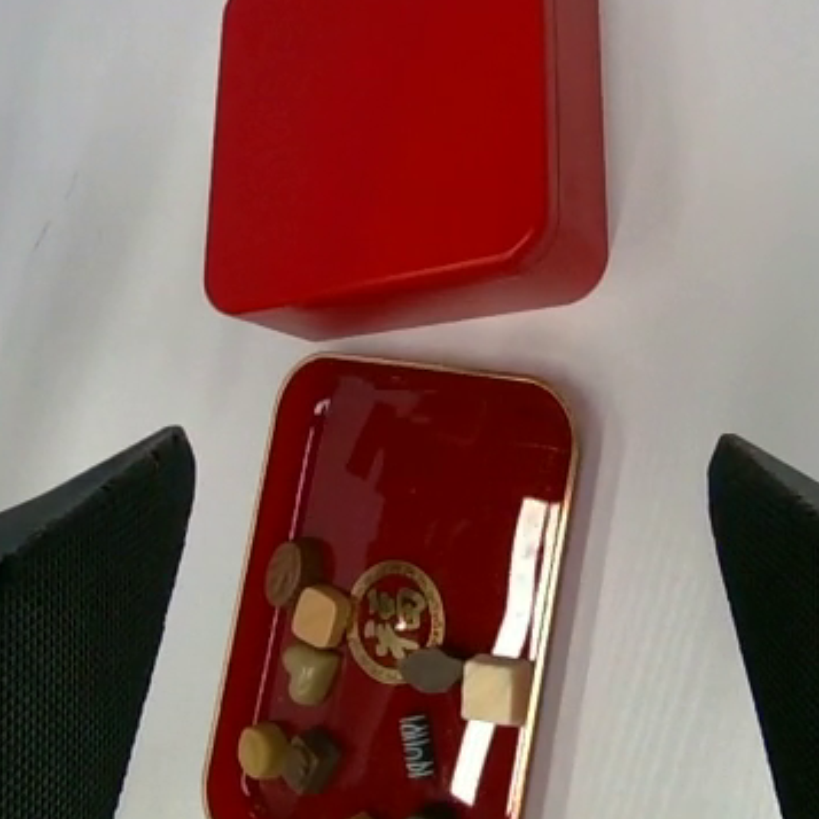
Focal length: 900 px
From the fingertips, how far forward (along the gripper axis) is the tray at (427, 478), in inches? 6 inches
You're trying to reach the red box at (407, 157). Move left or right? left
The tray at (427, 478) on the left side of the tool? yes
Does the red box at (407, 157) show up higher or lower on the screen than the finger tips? higher
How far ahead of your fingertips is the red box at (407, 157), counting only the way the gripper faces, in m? 0.23 metres
